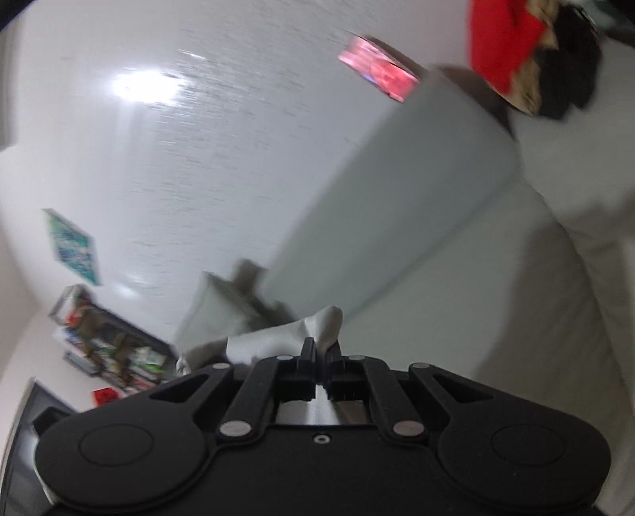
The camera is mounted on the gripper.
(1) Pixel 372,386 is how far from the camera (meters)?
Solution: 0.078
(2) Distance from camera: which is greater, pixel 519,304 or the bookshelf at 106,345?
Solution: bookshelf at 106,345
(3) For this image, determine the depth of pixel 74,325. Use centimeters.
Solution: 157.1
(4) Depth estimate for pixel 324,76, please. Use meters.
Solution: 0.559
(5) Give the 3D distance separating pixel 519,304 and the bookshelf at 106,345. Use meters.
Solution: 2.392
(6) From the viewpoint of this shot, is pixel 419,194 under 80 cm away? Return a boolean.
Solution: True
